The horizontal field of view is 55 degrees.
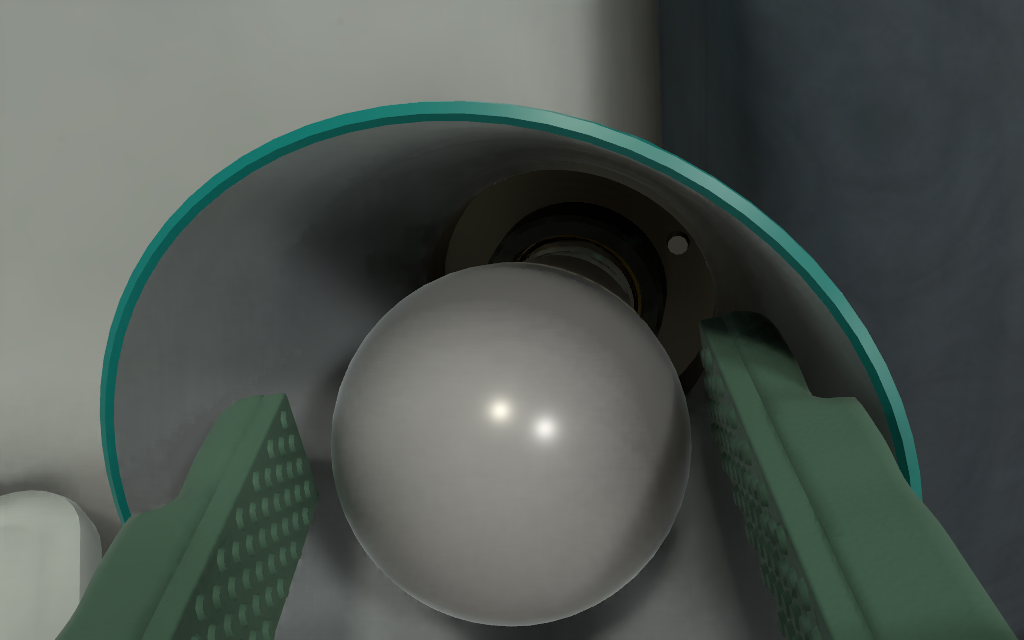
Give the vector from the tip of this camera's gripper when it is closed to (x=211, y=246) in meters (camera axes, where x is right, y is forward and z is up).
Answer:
(-0.040, -0.016, 0.024)

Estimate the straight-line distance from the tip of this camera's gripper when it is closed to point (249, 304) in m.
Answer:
0.04

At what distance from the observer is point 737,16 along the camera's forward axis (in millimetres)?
239

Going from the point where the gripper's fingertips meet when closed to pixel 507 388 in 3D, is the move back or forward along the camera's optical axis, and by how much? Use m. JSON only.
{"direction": "back", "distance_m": 0.026}

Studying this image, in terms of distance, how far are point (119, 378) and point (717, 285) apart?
0.10 m

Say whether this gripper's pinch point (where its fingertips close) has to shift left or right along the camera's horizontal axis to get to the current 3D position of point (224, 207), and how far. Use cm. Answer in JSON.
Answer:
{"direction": "left", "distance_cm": 3.6}

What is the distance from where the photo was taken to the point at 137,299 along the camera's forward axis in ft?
0.43

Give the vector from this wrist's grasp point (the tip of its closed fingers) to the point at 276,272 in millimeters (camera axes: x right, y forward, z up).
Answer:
(-37, 7, 22)

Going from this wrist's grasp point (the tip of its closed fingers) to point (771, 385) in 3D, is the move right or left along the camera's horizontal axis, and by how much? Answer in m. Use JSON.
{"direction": "right", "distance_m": 0.034}

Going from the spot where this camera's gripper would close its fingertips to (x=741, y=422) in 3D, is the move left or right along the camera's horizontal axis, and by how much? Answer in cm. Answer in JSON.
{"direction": "right", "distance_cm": 2.9}

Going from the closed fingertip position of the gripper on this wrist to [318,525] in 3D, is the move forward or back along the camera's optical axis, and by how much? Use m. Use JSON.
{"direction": "forward", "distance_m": 0.025}

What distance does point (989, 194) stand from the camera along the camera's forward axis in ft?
0.83

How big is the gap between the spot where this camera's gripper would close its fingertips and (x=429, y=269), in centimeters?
5.7

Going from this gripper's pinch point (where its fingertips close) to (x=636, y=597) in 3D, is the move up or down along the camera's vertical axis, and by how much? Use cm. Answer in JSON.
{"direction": "down", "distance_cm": 3.6}

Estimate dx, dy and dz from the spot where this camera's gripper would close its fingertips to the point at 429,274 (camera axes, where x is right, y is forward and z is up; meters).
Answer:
(-0.015, 0.050, 0.024)

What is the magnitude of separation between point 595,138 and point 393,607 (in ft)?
0.34

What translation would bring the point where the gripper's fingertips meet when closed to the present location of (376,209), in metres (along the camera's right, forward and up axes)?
(-0.022, 0.017, 0.033)

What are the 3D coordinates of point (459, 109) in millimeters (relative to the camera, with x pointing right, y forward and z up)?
(-6, 110, 24)

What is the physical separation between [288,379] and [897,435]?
0.10 m

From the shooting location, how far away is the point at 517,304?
0.13 m
